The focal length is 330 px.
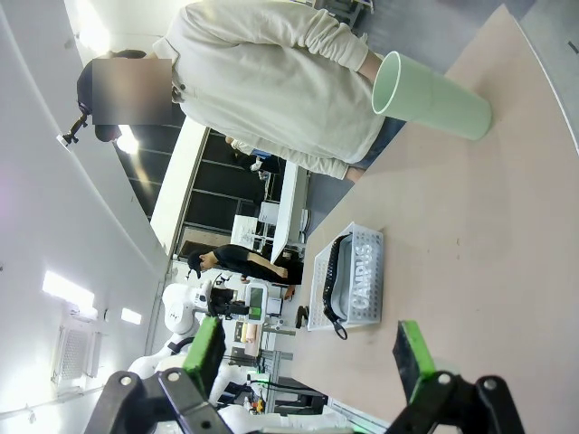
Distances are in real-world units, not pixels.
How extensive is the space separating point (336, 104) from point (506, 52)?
1.588ft

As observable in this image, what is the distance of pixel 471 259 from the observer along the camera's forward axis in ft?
1.183

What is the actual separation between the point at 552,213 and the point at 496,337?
14.3 cm

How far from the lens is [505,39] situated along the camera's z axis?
1.007 feet

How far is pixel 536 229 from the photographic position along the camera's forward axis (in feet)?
0.866

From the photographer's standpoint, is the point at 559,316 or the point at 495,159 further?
the point at 495,159

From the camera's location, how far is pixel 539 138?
0.263 m

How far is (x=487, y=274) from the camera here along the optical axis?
32.9 centimetres

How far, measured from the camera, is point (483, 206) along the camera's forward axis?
35.5cm

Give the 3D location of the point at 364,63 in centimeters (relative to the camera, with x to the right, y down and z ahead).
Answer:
(18.3, -37.6, 68.0)

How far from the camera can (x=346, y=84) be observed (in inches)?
29.03

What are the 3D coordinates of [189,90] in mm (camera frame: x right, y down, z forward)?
(-239, -344, 760)

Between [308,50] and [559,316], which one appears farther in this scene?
[308,50]

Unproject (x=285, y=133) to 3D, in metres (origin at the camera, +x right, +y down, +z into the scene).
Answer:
(0.002, -0.247, 0.844)

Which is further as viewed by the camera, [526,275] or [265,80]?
[265,80]

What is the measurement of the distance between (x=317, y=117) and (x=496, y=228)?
556 mm

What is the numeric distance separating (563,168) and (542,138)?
4.8 cm

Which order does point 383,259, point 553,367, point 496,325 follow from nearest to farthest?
point 553,367 → point 496,325 → point 383,259

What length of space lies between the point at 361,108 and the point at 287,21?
286 mm

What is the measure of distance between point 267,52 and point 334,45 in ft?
0.508

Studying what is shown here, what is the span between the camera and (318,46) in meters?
0.646

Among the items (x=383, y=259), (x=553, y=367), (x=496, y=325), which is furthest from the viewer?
(x=383, y=259)

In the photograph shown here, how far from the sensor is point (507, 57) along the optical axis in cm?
30.7
